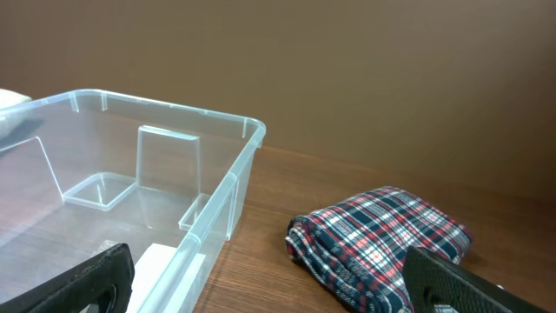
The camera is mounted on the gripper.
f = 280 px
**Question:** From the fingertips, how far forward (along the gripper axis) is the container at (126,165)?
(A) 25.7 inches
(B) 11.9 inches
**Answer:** (B) 11.9 inches

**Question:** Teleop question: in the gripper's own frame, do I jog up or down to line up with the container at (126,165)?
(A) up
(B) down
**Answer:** (B) down

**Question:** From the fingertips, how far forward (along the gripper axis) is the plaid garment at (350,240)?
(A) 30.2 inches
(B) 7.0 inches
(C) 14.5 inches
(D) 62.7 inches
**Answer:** (B) 7.0 inches

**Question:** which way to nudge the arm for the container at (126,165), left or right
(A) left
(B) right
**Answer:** (A) left

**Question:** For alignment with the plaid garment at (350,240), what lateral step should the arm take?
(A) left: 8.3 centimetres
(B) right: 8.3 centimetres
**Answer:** (B) right: 8.3 centimetres

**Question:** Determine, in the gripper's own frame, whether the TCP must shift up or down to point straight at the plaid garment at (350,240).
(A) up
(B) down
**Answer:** (B) down

